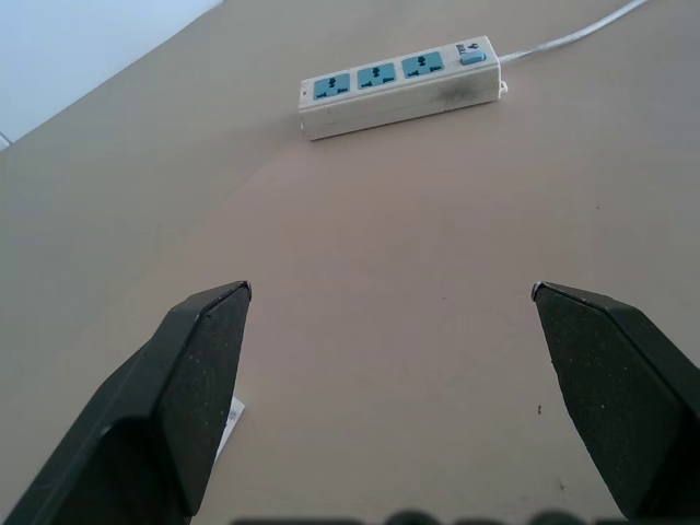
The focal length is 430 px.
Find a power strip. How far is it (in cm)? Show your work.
Pixel: (455, 76)
Opposite edges: (299, 110), (500, 66)
Size in the image = √((500 - 299)² + (110 - 66)²) = 206 px
Actual size ≈ 17.5 cm
Depth = focal length · actual size / size in the image = 430 · 17.5 / 206 = 36.5 cm
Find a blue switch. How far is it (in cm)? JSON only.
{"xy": [473, 57], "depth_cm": 36.1}
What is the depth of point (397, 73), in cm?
38.1
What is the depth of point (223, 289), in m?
0.095
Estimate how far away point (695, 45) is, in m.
0.349
